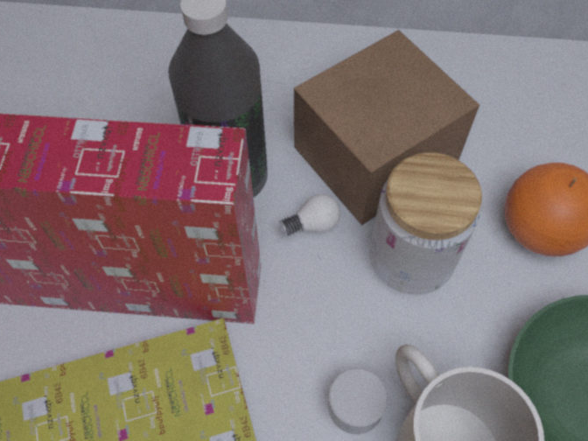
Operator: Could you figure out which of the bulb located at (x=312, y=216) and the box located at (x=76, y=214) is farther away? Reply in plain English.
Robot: Farther: the bulb
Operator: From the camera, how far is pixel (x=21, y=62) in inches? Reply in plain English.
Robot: It's about 26.9 inches away.
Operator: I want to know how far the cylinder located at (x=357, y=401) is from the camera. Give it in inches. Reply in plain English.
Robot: Depth: 18.9 inches.
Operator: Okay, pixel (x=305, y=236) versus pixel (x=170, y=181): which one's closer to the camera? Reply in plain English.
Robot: Pixel (x=170, y=181) is closest.
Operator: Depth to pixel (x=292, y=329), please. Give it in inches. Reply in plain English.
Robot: I'd say 21.3 inches.
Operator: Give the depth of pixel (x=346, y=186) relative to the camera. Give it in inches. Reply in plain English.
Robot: Roughly 22.3 inches from the viewpoint.
